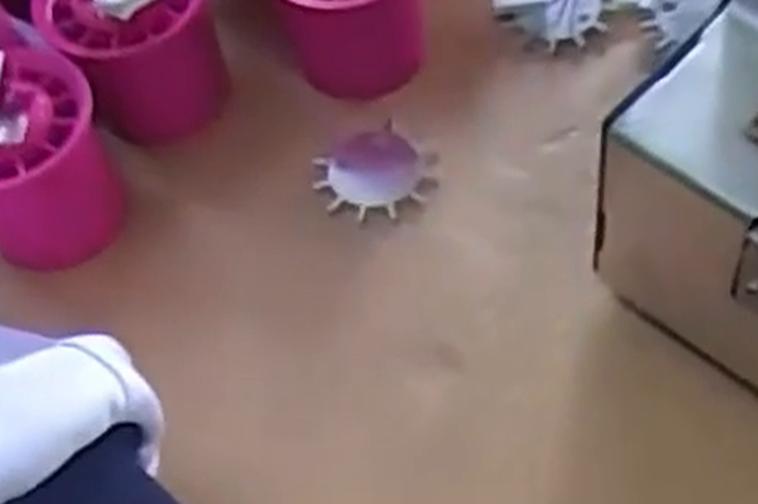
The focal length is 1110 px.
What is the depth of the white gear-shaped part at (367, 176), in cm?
38.1
